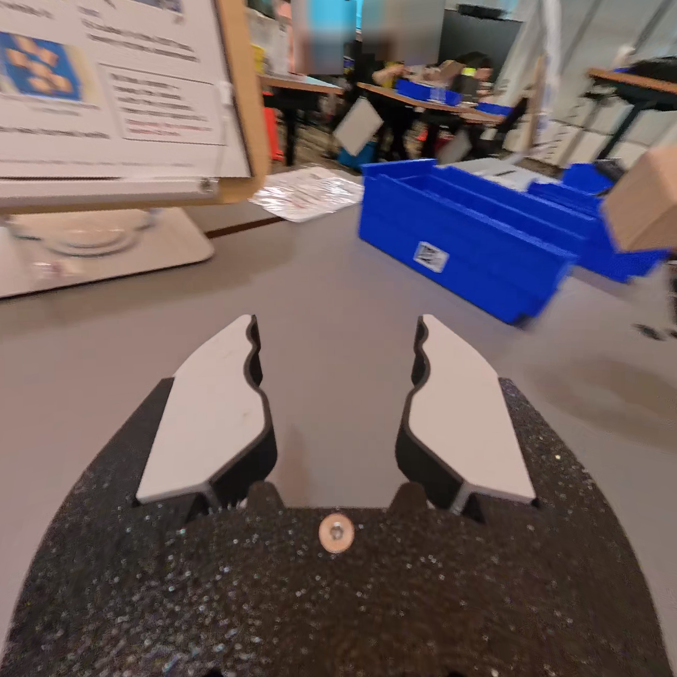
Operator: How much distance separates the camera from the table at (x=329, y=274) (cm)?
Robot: 37.6 cm
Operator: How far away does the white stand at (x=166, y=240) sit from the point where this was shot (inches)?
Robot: 14.0 in
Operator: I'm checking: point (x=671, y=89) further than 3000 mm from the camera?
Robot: No
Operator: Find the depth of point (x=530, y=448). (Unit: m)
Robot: 0.067 m
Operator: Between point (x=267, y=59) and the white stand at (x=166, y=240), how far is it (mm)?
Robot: 2050 mm
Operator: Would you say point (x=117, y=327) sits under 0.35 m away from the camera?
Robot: Yes
